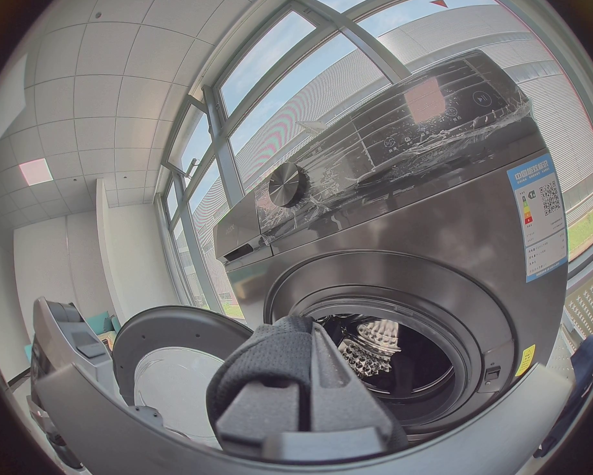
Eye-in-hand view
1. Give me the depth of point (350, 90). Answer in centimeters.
79.3
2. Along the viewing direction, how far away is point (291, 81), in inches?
39.8
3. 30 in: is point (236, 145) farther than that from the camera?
Yes.
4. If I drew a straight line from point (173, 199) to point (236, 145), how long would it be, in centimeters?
233.7
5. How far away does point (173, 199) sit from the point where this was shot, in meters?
2.872
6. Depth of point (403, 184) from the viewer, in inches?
5.4
